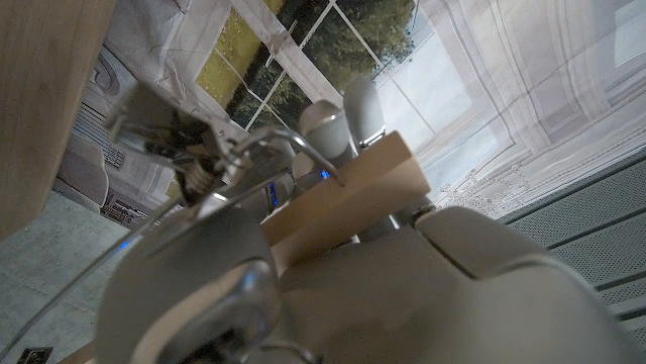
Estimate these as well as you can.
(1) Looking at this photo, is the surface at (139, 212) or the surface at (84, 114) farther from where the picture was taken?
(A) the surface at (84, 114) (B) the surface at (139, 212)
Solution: B
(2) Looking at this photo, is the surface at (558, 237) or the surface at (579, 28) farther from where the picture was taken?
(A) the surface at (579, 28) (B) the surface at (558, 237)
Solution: B
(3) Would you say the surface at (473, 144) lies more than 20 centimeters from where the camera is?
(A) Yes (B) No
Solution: A
